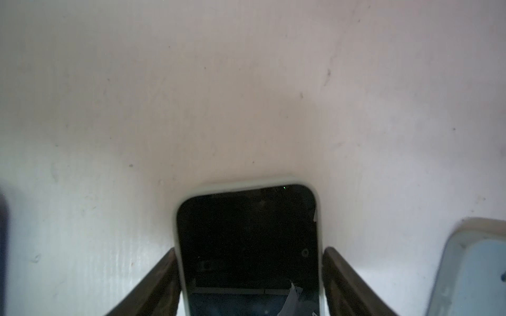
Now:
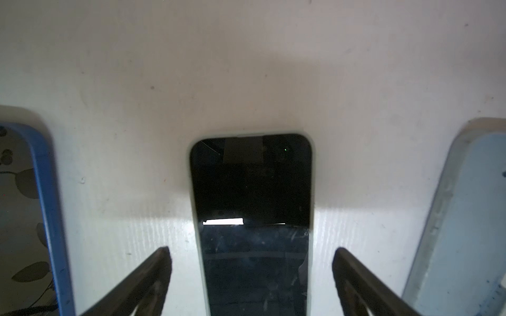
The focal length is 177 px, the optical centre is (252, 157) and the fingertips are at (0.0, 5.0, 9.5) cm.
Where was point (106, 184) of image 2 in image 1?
[64, 264]
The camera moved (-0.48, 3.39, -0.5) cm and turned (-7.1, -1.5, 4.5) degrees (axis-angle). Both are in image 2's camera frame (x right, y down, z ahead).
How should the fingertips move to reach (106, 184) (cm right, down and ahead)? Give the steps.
Same point in image 1: (64, 264)
Lens distortion: small
With the camera's turn undone = (64, 264) rotated by (7.1, 1.5, -4.5) degrees = (93, 246)
Parallax in y = 246 - 184 = 62 px
Pixels from centre = 246 - 157 = 89 px
Depth = (focal length * move down - pixels from centre * move ahead) / parallax = (177 * 3.39 - 89 * (-0.5)) / 62 = (600.03 - (-44.5)) / 62 = 644.53 / 62 = 10.4 cm
Right of the camera = (x - centre x) * depth / focal length = (106 - 252) * 10.4 / 177 = -8.6 cm
Down from the camera = (y - centre y) * depth / focal length = (184 - 157) * 10.4 / 177 = 1.6 cm
Offset = (right, down, depth) - fingertips = (-8.6, 1.6, 10.4) - (0.0, 5.0, 9.5) = (-8.6, -3.4, 0.9) cm
Between the fingers? no
